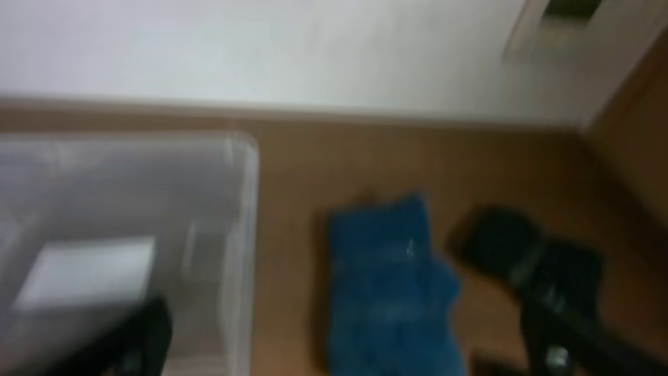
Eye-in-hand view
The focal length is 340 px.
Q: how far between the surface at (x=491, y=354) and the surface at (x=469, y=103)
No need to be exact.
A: about 0.45 m
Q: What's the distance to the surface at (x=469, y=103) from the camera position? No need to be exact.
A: about 0.64 m
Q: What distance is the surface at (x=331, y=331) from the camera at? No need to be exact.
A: about 0.32 m
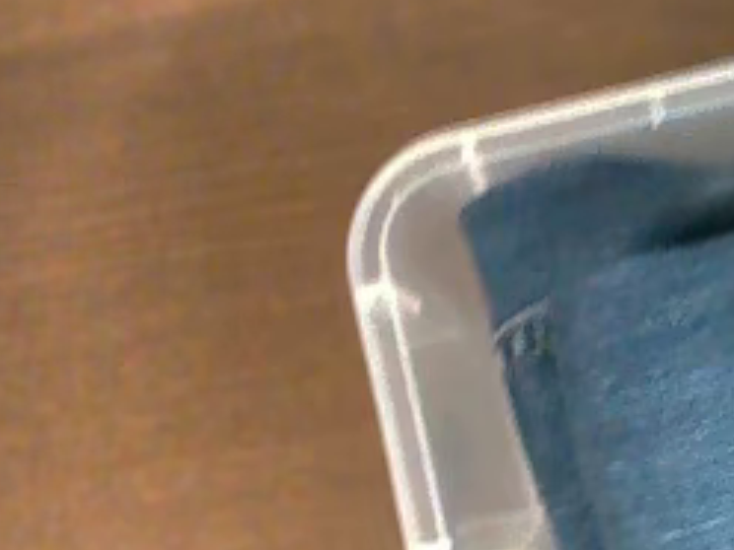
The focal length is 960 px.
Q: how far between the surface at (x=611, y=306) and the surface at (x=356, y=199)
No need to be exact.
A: about 0.17 m
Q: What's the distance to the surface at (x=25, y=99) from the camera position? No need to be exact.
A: about 0.41 m
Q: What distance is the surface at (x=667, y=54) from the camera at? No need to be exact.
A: about 0.35 m
